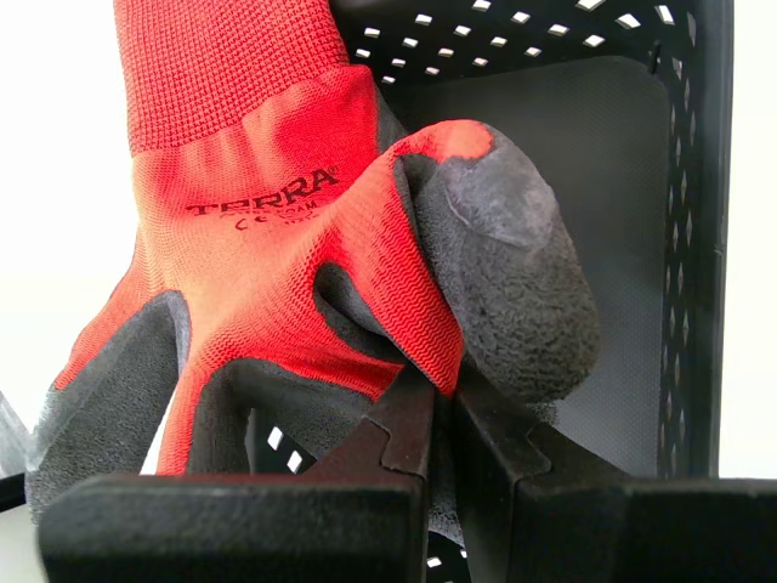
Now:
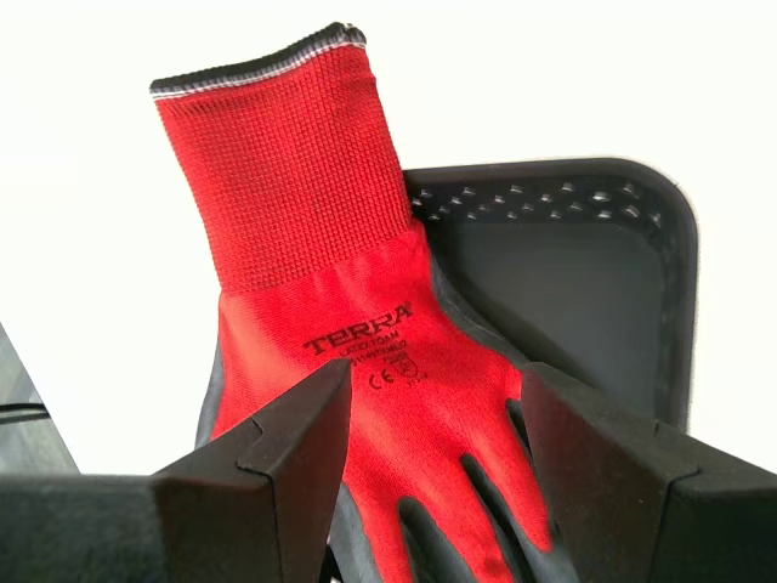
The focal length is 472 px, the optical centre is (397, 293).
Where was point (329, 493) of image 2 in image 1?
on the gripper
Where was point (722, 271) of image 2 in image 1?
[744, 85]
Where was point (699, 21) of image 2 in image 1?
out of view
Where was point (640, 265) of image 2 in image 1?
[638, 88]
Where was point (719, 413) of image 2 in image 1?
[741, 265]
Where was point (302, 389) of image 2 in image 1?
on the gripper
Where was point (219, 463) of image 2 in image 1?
on the gripper
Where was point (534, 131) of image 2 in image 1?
out of view
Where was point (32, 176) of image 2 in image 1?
out of view
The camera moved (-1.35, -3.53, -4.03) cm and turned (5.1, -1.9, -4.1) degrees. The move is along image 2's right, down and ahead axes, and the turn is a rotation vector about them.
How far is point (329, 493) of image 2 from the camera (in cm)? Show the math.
Match in image 1: it moves with the camera, so can't triangulate
Estimated depth ≈ 8.5 cm
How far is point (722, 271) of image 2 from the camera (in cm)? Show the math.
Match in image 1: (744, 85)
Lens distortion: small
Corrected for the turn = (744, 85) rotated by (-5.1, 1.9, 4.1) degrees = (769, 154)
Parallax in y = 154 − 271 = -117 px
Pixels from centre = 154 − 293 = -139 px
Depth = (focal length × move down − pixels from centre × move ahead) ÷ parallax = (472 × (-3.53) − (-139) × (-4.03)) ÷ (-117) = (-1666.16 − 560.17) ÷ (-117) = -2226.33 ÷ (-117) = 19.0 cm
